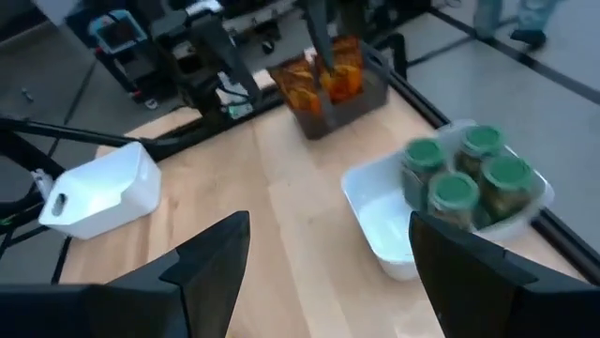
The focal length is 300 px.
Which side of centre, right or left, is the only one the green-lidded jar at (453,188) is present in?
right

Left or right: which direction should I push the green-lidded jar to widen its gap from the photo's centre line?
right

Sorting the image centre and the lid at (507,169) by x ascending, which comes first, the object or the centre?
the centre

